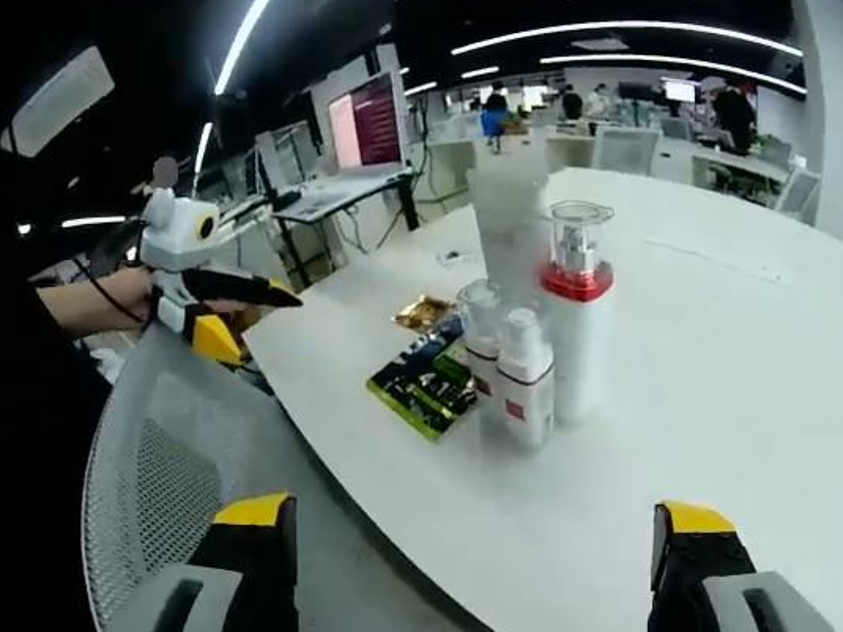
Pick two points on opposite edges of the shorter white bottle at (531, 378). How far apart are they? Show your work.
Actual size ≈ 3.4 cm
Opposite edges: (498, 378), (553, 378)
Size in the image = 553 − 498 = 55 px
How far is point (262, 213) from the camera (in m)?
1.48
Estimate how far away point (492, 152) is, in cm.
258.3
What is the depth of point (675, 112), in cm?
297.0
